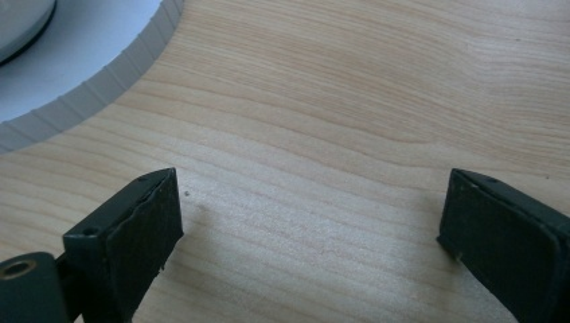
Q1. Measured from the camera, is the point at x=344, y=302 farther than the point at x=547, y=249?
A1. yes

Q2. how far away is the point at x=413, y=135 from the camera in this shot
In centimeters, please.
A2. 11.3

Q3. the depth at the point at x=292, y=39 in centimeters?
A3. 13.6

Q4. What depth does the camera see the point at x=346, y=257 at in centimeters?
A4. 9.5

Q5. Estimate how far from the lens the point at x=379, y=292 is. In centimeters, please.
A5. 9.0

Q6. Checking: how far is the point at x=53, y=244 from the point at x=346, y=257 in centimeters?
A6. 10.1

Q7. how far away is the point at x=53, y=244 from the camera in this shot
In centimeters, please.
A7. 10.1

